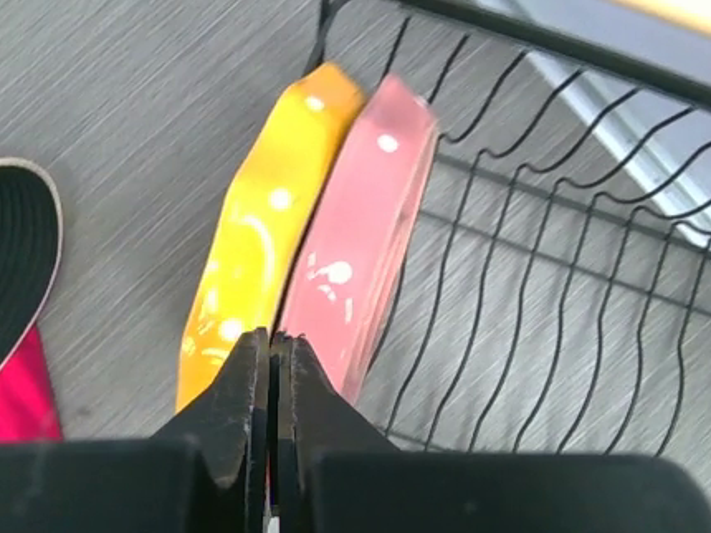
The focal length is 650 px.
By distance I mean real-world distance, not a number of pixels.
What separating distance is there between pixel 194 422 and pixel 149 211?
13.18 inches

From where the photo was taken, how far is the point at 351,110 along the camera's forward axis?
0.25 m

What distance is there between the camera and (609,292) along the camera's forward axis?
420 mm

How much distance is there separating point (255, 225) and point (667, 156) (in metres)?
0.33

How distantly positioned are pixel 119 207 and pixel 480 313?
0.24m

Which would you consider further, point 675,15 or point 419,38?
point 419,38

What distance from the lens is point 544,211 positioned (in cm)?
42.3

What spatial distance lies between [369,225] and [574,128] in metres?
0.26

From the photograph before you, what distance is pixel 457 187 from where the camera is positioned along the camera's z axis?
0.42 m

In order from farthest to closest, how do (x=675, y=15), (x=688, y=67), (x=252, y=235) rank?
(x=688, y=67) → (x=675, y=15) → (x=252, y=235)

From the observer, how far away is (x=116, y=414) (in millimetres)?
390

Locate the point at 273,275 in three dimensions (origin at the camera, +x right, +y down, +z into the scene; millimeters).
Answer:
(-27, 3, 211)

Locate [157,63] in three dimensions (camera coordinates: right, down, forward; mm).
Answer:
(-128, -131, 410)

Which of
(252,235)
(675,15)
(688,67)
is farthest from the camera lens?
(688,67)

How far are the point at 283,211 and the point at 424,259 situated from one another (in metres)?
0.21

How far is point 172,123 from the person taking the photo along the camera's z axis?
1.338 feet

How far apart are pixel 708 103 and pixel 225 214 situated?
0.21 metres

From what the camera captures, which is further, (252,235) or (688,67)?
(688,67)

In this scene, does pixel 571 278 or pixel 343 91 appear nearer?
pixel 343 91

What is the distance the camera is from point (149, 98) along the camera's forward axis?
408mm

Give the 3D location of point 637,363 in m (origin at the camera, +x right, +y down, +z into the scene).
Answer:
(0.175, 0.061, 0.421)

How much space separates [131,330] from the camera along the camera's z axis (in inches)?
15.55

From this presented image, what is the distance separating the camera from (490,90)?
0.43 metres
